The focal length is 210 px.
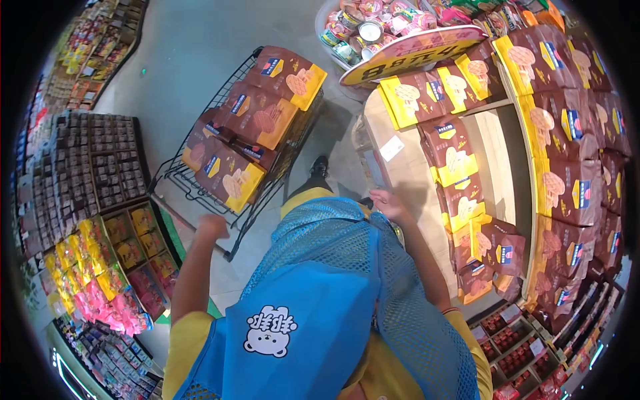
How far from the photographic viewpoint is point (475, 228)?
0.62 meters

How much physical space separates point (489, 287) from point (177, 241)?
2508mm

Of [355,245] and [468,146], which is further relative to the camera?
[468,146]

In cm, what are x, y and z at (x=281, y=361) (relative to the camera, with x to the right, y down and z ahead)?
(-4.0, 14.1, 14.7)

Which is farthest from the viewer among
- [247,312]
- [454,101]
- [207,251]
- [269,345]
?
[454,101]

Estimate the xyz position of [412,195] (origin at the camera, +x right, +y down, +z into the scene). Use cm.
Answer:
(32.3, -4.8, 70.9)

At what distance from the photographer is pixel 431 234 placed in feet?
2.43

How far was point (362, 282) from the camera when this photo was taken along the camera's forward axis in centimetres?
24.6

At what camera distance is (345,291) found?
0.23 metres

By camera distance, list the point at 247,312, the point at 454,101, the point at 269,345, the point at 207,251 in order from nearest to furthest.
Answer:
the point at 269,345 < the point at 247,312 < the point at 207,251 < the point at 454,101

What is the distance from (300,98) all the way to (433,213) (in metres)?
0.64

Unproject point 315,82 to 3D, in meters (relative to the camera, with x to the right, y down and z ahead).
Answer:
(-0.035, -0.446, 0.633)

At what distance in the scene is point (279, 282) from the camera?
0.24m

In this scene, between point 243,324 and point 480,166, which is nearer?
point 243,324

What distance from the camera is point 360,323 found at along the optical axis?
200 millimetres

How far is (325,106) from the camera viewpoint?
1344mm

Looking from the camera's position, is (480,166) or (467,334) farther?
(480,166)

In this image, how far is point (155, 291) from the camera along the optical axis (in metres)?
1.37

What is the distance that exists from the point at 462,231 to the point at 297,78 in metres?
0.82

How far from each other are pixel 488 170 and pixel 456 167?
12.8cm

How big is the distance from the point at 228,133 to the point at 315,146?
0.82m

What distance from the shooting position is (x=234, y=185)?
0.65m

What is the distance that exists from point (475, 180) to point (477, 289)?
1.790 ft
